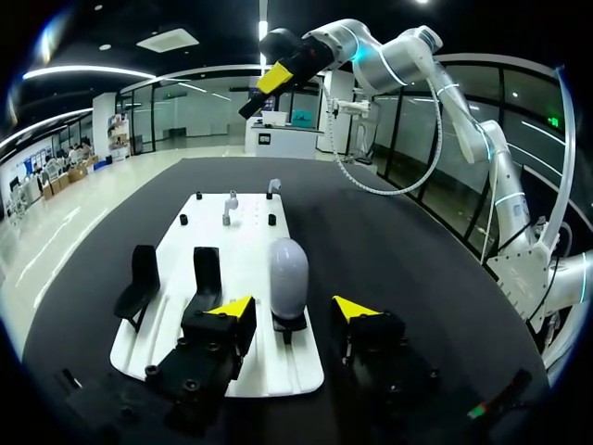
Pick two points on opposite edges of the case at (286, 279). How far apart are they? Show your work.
Physical size ≈ 2.0 cm
Endpoints: (271, 279), (308, 279)
Size in pixels = 308 - 271 = 37 px
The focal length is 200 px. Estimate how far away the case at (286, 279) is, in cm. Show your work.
Distance from the camera = focal length × physical size / size in pixels = 200 × 2.0 / 37 = 10.8 cm
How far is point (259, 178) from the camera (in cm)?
43.1
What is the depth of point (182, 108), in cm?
381.2
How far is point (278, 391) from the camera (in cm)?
8.6
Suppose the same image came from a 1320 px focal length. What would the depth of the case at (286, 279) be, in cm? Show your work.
Distance from the camera = focal length × physical size / size in pixels = 1320 × 2.0 / 37 = 71.4 cm
